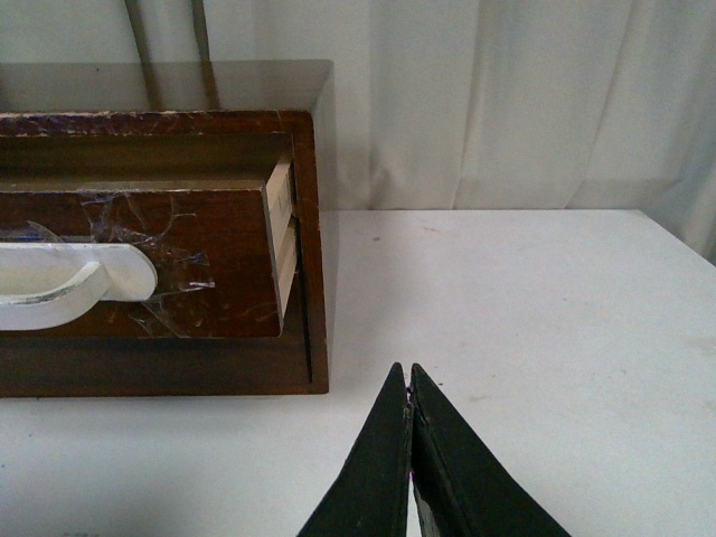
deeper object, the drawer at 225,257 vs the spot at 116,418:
The spot at 116,418
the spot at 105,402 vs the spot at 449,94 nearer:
The spot at 105,402
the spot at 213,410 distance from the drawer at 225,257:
18.4 centimetres
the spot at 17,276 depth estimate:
19.9 centimetres
